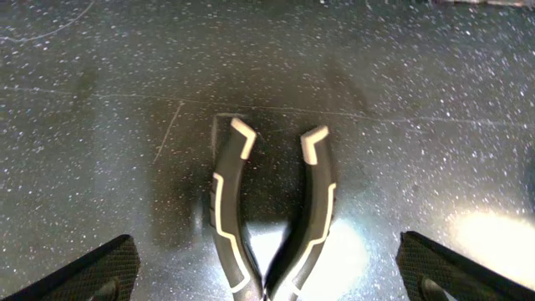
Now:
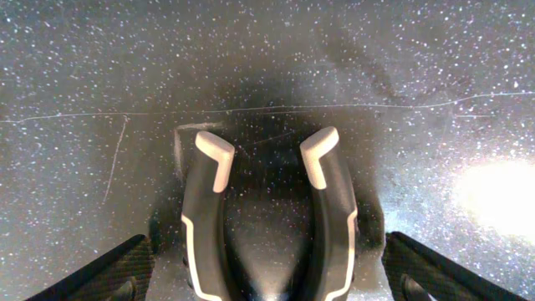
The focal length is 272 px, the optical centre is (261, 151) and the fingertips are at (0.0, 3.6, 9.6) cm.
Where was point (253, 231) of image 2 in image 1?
[260, 196]
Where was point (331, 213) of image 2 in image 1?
[318, 183]
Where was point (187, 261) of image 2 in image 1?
[214, 207]
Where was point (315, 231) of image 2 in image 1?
[305, 200]
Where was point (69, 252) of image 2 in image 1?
[121, 197]
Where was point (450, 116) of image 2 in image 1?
[404, 130]
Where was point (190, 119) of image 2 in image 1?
[226, 109]
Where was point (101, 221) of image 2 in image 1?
[149, 176]
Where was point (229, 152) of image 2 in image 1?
[254, 132]
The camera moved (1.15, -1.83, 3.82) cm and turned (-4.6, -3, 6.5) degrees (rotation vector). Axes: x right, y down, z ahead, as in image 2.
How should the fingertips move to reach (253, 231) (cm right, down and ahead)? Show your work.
Match in image 1: (260, 196)
Lens distortion: small
With the camera's turn undone = (260, 196) rotated by (4.6, 3, -6.5) degrees = (278, 173)
Disparity in y = 173 - 231 = -58 px
Pixels from centre = 173 - 151 = 22 px
Depth = (focal length * move down - pixels from centre * move ahead) / disparity = (272 * (-1.83) - 22 * 3.82) / (-58) = (-497.76 - 84.04) / (-58) = -581.8 / (-58) = 10.0 cm
Right of the camera = (x - centre x) * depth / focal length = (253 - 261) * 10.0 / 272 = -0.3 cm
Down from the camera = (y - centre y) * depth / focal length = (231 - 151) * 10.0 / 272 = 2.9 cm
From the fingertips = (right, down, depth) - fingertips = (-0.3, 2.9, 10.0) - (0.0, 3.6, 9.6) = (-0.3, -0.7, 0.4) cm
Would the fingertips close on that exact spot? maybe
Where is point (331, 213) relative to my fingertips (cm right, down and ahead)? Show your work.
Match in image 1: (318, 183)
Lens distortion: small
With the camera's turn undone = (318, 183) rotated by (4.6, 3, -6.5) degrees = (335, 154)
Disparity in y = 154 - 213 = -59 px
Pixels from centre = 154 - 151 = 3 px
Depth = (focal length * move down - pixels from centre * move ahead) / disparity = (272 * (-1.83) - 3 * 3.82) / (-59) = (-497.76 - 11.46) / (-59) = -509.22 / (-59) = 8.6 cm
Right of the camera = (x - centre x) * depth / focal length = (331 - 261) * 8.6 / 272 = 2.2 cm
Down from the camera = (y - centre y) * depth / focal length = (213 - 151) * 8.6 / 272 = 2.0 cm
From the fingertips = (right, down, depth) - fingertips = (2.2, 2.0, 8.6) - (0.0, 3.6, 9.6) = (2.2, -1.6, -1.0) cm
Would the fingertips close on that exact spot? no
